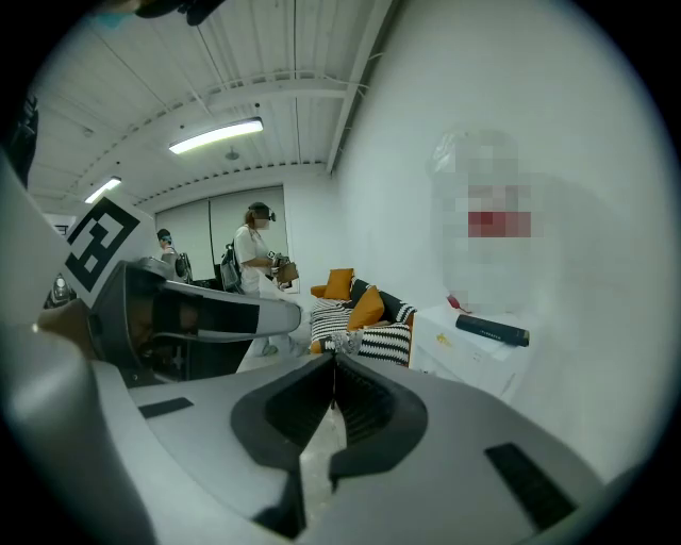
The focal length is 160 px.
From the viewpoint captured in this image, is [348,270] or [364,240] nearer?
[364,240]

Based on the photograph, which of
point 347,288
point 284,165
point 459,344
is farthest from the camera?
point 284,165

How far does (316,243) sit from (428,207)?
2.419 meters

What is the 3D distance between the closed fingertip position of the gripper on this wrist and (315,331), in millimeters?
1316

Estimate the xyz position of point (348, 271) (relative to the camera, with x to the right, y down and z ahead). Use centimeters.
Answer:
(14.4, -4.8, 231.5)

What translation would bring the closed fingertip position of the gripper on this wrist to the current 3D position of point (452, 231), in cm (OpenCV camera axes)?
(28.3, -15.9, 22.9)

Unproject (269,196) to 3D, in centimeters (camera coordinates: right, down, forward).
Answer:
(-138.5, -159.1, 291.4)

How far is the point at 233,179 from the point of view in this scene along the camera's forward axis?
2622 mm

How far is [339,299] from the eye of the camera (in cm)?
212.8

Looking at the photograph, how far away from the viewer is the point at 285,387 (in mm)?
63

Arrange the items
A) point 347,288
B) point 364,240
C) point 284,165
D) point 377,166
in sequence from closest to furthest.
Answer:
1. point 377,166
2. point 364,240
3. point 347,288
4. point 284,165

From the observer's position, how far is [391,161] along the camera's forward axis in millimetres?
1021

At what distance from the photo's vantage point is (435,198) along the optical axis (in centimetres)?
38.3

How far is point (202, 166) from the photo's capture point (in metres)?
2.049

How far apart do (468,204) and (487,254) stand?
0.115m

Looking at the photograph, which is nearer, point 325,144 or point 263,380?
point 263,380

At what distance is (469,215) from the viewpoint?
281mm

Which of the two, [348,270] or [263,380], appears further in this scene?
[348,270]

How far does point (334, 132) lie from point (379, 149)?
110.9 centimetres

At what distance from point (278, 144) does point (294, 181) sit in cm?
81.5

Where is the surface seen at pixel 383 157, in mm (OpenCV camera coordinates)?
(363, -954, 1103)

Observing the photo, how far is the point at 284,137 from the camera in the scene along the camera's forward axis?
191.3cm

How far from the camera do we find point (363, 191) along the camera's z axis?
1.615 meters

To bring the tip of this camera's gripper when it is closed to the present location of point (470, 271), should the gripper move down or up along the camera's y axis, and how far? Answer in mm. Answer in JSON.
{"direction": "up", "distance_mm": 61}

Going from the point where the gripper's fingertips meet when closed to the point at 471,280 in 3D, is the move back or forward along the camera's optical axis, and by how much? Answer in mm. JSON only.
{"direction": "forward", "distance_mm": 205}

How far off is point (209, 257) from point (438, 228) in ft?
13.040

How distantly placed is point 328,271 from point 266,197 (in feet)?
6.461
